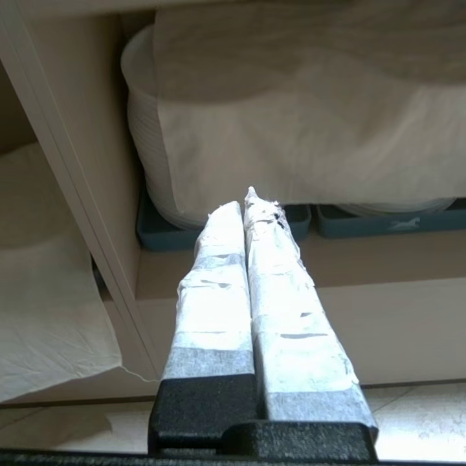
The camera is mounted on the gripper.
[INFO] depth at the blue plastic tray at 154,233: 61 cm
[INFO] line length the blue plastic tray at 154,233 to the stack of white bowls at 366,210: 31 cm
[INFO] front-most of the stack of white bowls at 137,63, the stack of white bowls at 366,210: the stack of white bowls at 137,63
